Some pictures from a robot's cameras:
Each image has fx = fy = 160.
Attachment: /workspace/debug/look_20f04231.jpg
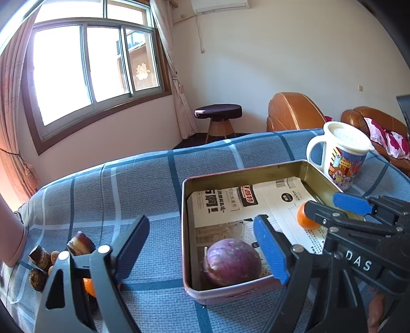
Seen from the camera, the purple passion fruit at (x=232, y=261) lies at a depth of 4.1 in.
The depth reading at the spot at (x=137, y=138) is 60.2 in.
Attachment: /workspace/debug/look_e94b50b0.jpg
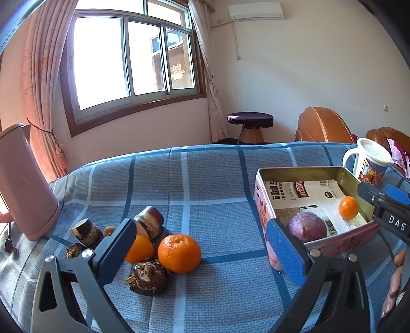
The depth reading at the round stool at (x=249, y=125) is 71.9 in.
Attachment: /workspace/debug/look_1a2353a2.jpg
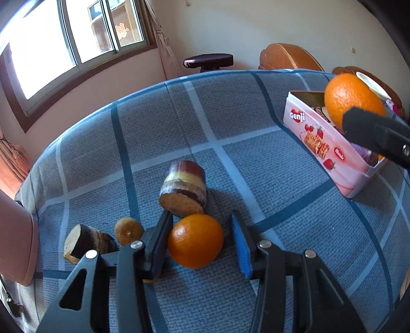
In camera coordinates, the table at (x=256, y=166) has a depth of 6.1 in.
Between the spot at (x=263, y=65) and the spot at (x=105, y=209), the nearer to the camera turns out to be the spot at (x=105, y=209).
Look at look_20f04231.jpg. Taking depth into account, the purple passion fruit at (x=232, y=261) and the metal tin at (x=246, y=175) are 5.5 in apart.
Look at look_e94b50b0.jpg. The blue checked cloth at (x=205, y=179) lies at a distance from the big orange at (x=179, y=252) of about 6.0 in.
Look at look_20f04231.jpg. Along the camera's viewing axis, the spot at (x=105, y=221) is 8.3 in out.
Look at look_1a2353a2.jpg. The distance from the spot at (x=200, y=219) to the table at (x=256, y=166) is 3.5 in.
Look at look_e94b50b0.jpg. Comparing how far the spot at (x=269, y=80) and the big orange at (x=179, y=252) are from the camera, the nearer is the big orange at (x=179, y=252).
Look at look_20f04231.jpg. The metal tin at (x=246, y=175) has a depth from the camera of 8.7 in.
